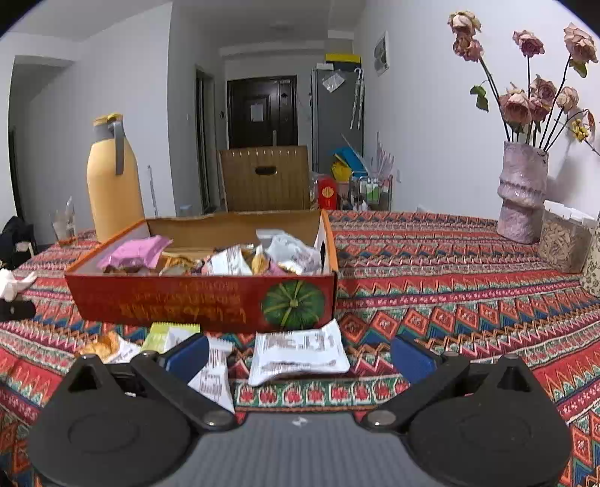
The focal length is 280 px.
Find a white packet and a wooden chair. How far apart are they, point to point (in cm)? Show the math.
White packet: pixel (300, 352), depth ≈ 22.7 cm
Wooden chair: pixel (264, 180), depth ≈ 114.6 cm
Gap across the image ≈ 47.9 cm
Depth gap = 114.6 - 22.7 = 91.9 cm
Distance = √(gap across the image² + depth gap²) = √(47.9² + 91.9²) = 103.6 cm
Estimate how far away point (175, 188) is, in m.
2.60
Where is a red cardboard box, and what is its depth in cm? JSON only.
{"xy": [203, 300], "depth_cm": 25.2}
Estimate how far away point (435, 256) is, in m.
0.44
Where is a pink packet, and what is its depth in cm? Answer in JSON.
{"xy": [135, 253], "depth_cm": 30.5}
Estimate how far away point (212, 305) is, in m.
0.25
